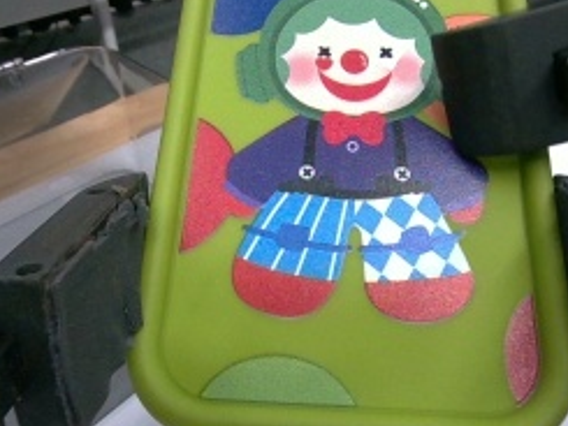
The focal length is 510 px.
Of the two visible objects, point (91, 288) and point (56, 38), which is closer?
point (91, 288)

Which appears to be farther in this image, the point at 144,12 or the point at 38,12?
the point at 144,12

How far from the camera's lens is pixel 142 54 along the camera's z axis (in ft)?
6.469

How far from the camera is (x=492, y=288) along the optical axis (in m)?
0.081

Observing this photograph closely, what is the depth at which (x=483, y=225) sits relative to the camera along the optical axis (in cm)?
8.3

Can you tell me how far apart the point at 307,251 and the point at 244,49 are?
43mm

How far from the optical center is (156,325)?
0.082m

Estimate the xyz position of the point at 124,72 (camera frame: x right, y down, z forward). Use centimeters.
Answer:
(-10.2, -9.0, 32.2)

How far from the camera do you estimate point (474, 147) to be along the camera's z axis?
8.5 centimetres

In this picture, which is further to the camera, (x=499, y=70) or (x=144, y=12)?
(x=144, y=12)

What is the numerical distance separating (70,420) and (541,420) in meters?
0.066

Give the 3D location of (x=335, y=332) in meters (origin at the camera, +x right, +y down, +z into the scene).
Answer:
(0.008, 0.019, 0.081)

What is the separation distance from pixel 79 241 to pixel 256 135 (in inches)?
1.47

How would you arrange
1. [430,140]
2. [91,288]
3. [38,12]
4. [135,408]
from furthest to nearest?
[38,12], [135,408], [430,140], [91,288]

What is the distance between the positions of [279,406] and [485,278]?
1.51 inches

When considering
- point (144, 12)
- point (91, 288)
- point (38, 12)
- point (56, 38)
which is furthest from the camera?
point (144, 12)

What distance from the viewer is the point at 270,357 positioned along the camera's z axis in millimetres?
80

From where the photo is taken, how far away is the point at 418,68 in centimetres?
9.4

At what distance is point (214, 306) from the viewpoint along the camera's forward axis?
8.3cm

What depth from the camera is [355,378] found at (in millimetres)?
79

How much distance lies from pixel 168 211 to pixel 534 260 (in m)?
0.061

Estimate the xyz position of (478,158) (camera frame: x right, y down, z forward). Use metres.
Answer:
(0.034, -0.010, 0.087)
